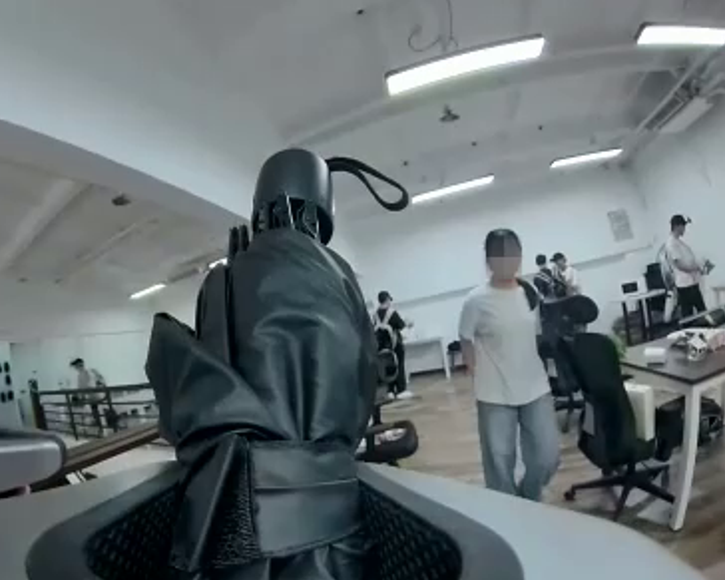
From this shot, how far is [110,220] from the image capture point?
350.3cm

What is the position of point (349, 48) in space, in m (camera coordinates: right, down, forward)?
(-0.010, -2.261, 2.474)

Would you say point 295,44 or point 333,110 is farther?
point 333,110

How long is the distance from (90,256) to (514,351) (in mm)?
6203

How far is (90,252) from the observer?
13.171 feet

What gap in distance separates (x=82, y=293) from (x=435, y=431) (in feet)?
22.14

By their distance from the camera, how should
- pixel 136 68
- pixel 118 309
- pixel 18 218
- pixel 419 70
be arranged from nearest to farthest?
pixel 136 68
pixel 419 70
pixel 18 218
pixel 118 309

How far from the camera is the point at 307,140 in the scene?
3.44m

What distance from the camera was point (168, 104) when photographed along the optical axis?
4.757ft

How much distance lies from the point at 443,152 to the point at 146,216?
4.74 m

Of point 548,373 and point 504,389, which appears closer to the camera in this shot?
point 504,389

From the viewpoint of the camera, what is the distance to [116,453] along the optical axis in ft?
2.48

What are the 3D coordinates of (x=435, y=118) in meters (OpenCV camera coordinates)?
(1.024, -2.233, 3.799)

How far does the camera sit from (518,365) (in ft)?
4.73

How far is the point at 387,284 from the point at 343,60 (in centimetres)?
419.9

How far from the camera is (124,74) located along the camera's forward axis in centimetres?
112.6

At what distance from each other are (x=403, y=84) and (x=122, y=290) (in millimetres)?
6121

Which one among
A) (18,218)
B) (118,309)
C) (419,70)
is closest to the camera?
(419,70)

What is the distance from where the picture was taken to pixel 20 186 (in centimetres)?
213.9

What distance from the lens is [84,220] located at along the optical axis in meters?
3.21

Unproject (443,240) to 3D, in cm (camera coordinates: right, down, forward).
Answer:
(157.5, -96.3, 595.8)

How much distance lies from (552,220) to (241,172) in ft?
18.35

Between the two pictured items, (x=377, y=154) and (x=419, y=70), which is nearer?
(x=419, y=70)
